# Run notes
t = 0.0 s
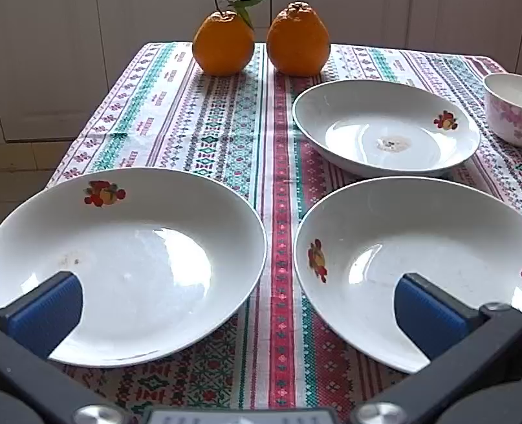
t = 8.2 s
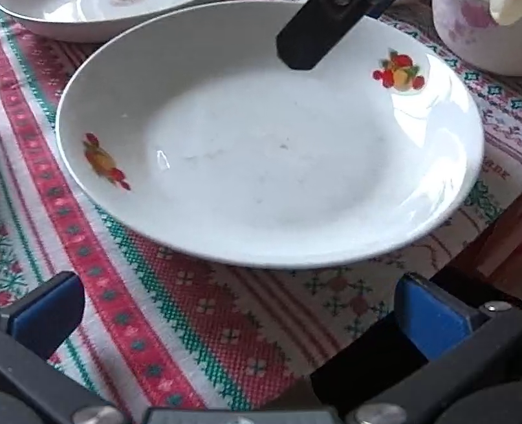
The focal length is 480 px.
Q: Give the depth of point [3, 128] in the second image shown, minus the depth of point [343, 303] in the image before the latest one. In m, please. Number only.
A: -0.06
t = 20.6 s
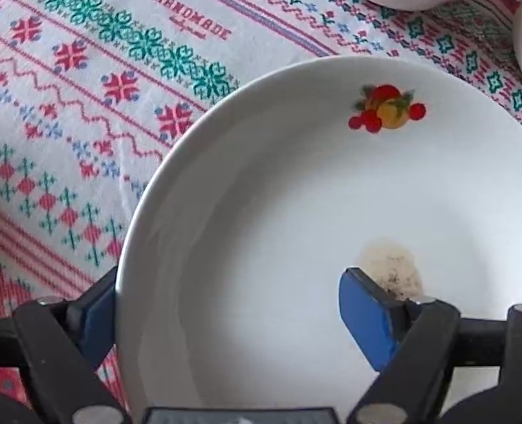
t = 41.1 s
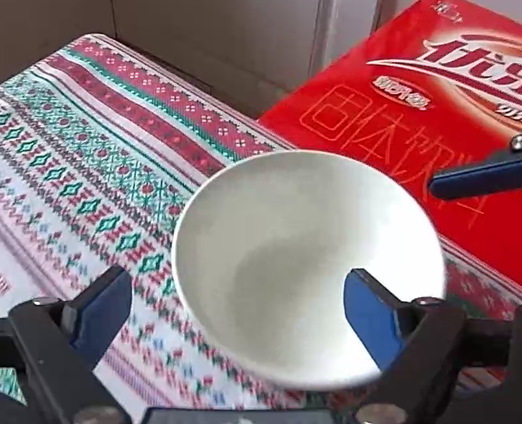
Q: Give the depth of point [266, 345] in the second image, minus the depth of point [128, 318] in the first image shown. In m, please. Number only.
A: -0.13
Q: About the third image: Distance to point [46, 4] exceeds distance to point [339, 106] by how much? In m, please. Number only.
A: 0.03
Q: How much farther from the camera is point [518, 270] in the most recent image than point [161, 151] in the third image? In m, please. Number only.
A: 0.07
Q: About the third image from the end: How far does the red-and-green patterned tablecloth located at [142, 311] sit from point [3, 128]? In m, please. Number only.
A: 0.14
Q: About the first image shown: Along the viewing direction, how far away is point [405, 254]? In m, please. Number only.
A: 0.33
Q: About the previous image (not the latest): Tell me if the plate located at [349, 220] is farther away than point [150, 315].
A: yes
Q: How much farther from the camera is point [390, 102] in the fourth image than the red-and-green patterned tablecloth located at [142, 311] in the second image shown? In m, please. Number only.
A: 0.18
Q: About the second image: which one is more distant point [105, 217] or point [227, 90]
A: point [227, 90]
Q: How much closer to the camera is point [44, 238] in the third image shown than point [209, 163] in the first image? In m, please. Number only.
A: 0.26
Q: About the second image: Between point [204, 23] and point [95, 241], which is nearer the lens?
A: point [95, 241]
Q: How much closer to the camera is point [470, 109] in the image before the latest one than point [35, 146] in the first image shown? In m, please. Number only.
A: 1.20
